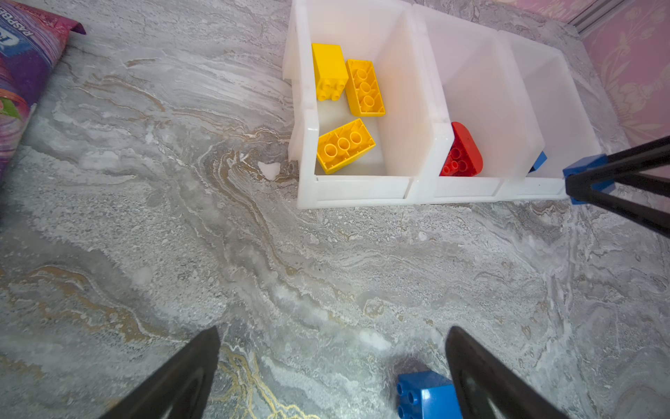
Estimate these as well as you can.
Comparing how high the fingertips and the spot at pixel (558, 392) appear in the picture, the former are higher.
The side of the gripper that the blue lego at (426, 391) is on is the right.
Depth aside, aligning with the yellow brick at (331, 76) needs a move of 2 millimetres right and 90 millimetres up.
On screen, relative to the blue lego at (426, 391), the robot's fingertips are higher.
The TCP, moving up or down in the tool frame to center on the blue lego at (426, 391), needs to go 123 millimetres down.
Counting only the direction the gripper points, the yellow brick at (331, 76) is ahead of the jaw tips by 205 millimetres.
